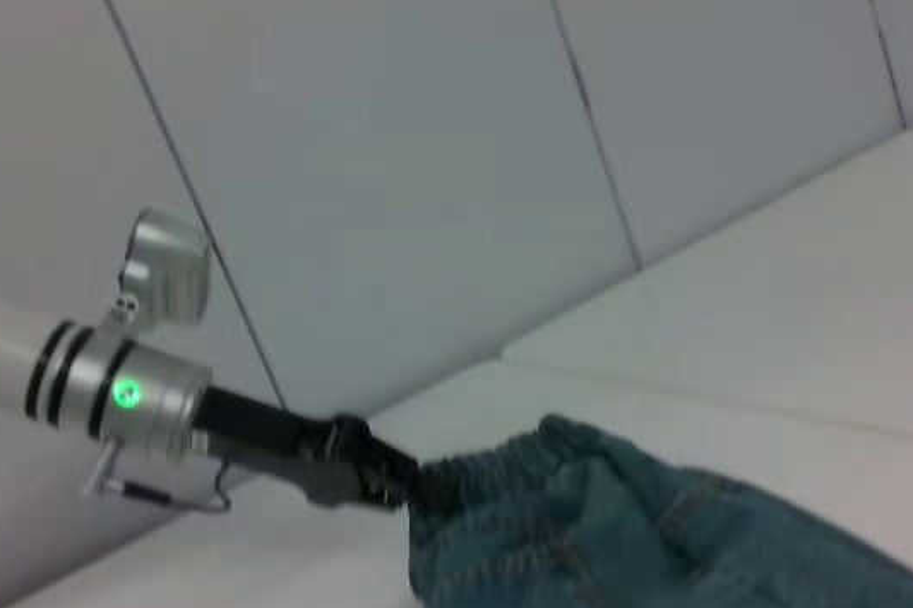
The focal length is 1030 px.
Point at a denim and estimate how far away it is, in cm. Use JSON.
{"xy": [593, 567], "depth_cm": 49.0}
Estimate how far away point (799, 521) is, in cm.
46.0
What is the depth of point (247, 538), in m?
0.756
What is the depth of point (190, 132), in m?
0.823
